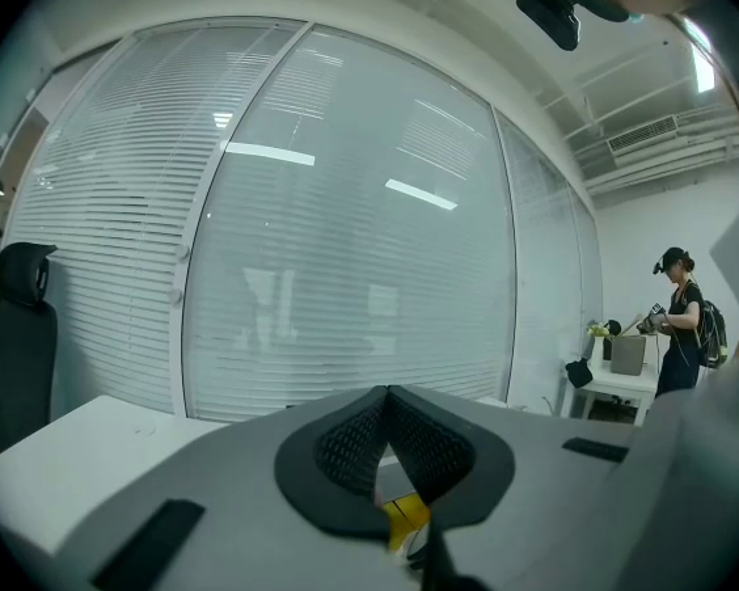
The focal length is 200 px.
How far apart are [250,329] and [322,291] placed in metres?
0.185

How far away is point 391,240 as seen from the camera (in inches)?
20.62

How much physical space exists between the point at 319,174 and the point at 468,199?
20.64 inches

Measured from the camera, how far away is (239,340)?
15.46 inches

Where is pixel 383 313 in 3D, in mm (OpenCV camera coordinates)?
(36, 48, 509)

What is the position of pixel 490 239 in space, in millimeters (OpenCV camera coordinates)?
(461, -216, 662)

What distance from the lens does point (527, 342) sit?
0.732m

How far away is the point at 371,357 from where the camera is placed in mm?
495

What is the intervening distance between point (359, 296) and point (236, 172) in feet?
1.451

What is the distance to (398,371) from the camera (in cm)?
51.9

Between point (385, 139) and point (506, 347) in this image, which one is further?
point (506, 347)

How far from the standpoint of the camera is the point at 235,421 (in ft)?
1.226

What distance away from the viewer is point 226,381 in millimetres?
376

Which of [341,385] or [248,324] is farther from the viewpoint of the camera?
[341,385]

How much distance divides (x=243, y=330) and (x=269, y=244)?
20.3cm

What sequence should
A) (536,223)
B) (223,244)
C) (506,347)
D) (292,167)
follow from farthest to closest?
(536,223)
(506,347)
(292,167)
(223,244)

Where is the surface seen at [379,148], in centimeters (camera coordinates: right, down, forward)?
(2.6, -44.9, 52.1)

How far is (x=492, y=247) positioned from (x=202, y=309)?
0.910 m

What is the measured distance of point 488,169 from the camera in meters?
0.693

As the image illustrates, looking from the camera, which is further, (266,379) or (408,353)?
(408,353)

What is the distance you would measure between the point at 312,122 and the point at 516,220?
898mm

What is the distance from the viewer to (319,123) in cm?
46.0

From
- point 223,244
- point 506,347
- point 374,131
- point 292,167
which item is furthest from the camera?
point 506,347
